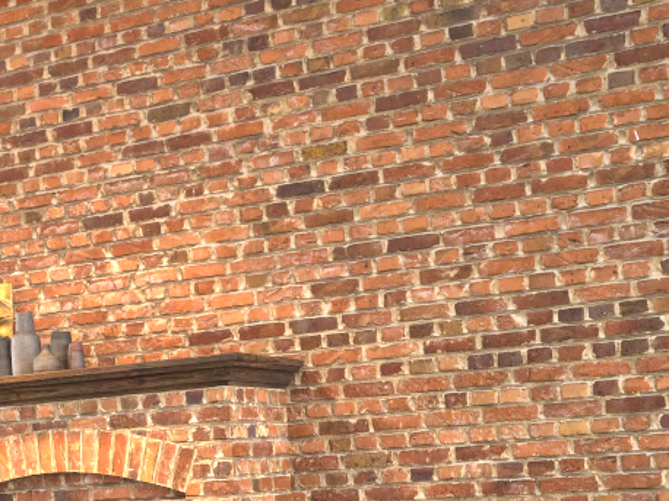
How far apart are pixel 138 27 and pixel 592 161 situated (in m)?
2.30

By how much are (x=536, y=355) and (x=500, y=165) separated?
0.81m

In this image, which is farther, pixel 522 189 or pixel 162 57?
pixel 162 57

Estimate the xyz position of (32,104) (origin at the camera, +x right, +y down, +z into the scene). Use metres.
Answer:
(-1.49, -0.71, 6.58)

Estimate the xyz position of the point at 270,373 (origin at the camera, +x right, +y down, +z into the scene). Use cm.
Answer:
(-28, 53, 563)

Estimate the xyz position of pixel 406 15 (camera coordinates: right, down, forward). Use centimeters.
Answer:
(31, -99, 583)

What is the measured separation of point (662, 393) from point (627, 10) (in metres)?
1.53

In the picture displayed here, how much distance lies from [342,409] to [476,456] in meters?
0.65

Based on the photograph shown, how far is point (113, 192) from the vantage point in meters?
6.33

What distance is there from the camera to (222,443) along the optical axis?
5316 mm

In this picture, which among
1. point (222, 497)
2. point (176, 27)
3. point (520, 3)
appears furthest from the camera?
point (176, 27)

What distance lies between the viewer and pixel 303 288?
5.86 meters

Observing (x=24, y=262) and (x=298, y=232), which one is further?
(x=24, y=262)

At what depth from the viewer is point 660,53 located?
5.36 meters

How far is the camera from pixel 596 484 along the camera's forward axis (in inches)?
205

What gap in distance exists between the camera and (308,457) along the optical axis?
5.75m

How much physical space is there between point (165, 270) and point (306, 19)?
4.24 ft

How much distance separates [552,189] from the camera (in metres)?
5.47

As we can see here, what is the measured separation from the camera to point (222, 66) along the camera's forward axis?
617 centimetres

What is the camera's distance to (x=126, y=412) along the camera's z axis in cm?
552

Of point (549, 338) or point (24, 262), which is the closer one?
point (549, 338)

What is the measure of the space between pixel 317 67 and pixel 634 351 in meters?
1.90

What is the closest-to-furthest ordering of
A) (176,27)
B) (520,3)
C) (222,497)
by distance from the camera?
(222,497) < (520,3) < (176,27)
